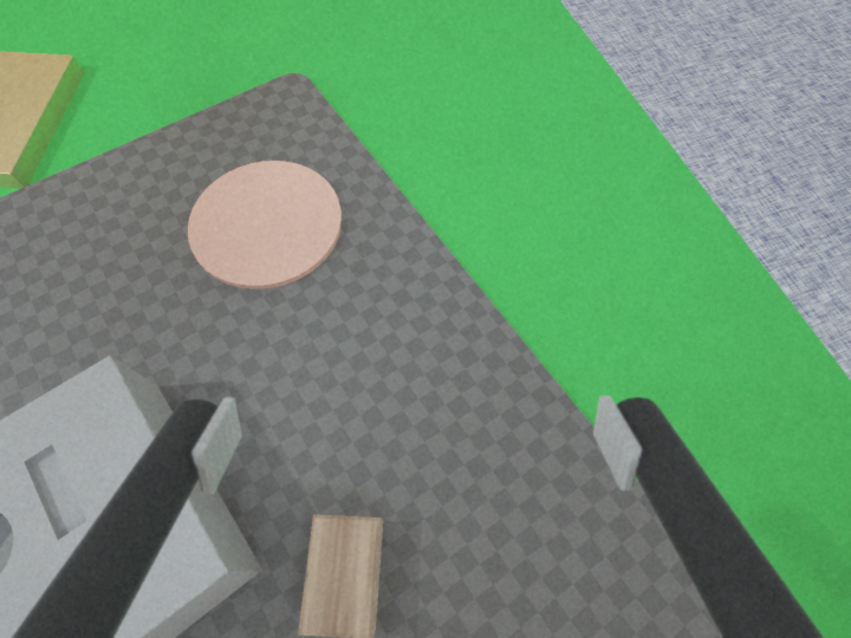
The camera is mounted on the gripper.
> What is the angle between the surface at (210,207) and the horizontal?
Approximately 0°
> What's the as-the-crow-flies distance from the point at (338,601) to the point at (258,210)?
Approximately 8.5 in
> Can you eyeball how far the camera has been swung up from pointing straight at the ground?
Approximately 25°
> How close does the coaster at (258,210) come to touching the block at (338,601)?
Approximately 5.0 in
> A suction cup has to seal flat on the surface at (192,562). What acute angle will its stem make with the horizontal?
Approximately 90°
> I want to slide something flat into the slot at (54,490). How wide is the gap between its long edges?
Approximately 0.4 in
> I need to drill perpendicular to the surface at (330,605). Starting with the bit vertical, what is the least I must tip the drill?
Approximately 0°
